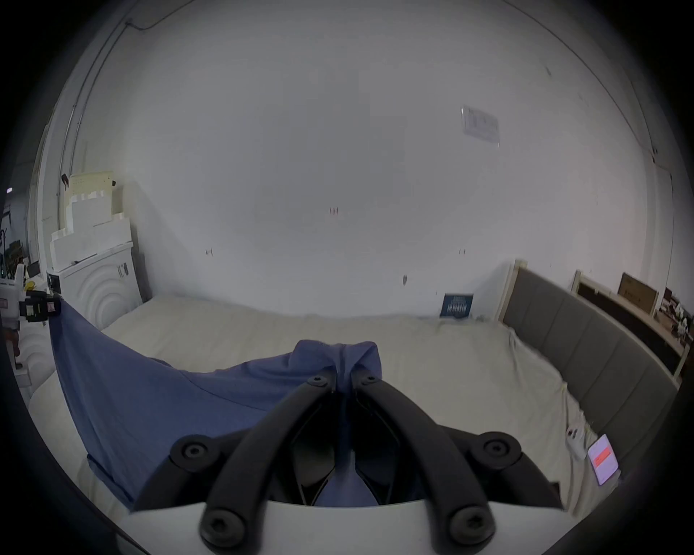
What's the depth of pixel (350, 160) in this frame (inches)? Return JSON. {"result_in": 30}
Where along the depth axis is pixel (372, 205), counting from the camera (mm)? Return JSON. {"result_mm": 817}
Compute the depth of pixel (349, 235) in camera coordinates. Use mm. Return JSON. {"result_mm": 861}
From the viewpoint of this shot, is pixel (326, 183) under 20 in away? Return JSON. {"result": false}
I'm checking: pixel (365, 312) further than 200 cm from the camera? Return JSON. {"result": false}
